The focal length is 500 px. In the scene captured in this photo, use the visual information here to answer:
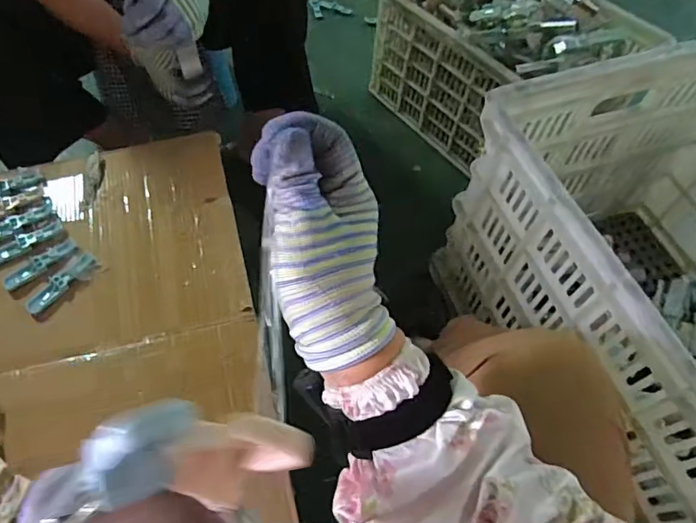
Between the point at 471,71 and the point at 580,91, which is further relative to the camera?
the point at 471,71

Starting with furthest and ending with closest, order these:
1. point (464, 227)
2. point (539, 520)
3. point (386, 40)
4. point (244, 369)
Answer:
point (386, 40)
point (464, 227)
point (244, 369)
point (539, 520)

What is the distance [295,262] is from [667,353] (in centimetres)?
39.7

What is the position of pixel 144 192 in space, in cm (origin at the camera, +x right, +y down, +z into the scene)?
(-28.9, -9.7, 67.9)

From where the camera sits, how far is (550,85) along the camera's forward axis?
2.171ft

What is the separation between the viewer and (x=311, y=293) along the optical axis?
0.932 feet

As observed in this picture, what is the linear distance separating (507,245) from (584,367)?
0.936ft

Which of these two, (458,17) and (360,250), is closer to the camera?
(360,250)

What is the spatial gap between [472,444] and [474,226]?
531 millimetres

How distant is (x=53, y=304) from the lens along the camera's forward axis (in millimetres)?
577

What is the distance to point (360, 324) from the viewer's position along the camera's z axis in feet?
0.97

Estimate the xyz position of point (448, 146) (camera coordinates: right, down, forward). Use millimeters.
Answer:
(207, -245, 1115)

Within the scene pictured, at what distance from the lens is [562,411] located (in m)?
0.47

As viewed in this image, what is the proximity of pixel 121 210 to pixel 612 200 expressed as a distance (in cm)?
90.5

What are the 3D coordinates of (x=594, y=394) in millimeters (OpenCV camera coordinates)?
(204, 113, 453)

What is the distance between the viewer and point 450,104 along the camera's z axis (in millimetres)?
1057

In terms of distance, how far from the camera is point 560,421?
476mm

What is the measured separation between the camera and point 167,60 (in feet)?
2.42

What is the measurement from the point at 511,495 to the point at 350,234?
168 mm

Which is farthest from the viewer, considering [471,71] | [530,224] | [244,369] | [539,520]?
[471,71]

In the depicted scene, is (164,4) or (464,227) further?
(464,227)

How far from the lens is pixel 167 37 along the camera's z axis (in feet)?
1.80

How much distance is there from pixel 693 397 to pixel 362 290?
0.36 meters
